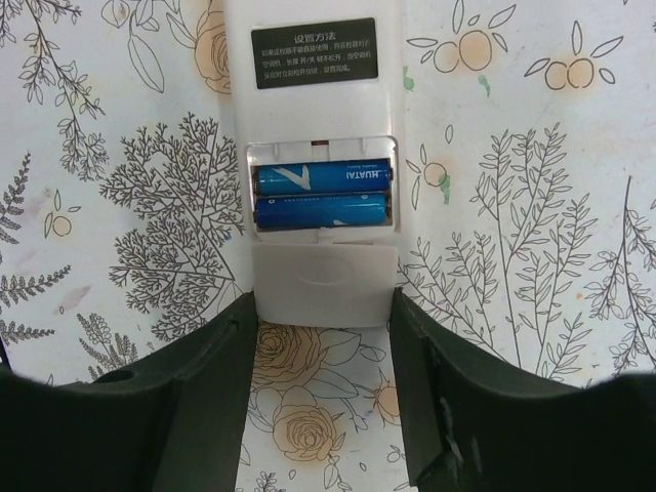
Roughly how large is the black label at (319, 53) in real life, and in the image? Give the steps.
Physical span: about 3.6 cm
Endpoints: (255, 59), (375, 48)
Apparent span = sqrt((375 - 255)^2 + (59 - 48)^2) = 121 px
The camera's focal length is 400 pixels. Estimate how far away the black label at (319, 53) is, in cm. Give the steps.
Distance = focal length * physical span / apparent span = 400 * 3.6 / 121 = 11.9 cm
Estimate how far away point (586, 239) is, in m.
0.146
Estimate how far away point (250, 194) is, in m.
0.132
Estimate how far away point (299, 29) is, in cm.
11.8
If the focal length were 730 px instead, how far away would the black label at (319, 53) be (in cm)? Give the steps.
Distance = focal length * physical span / apparent span = 730 * 3.6 / 121 = 21.7 cm
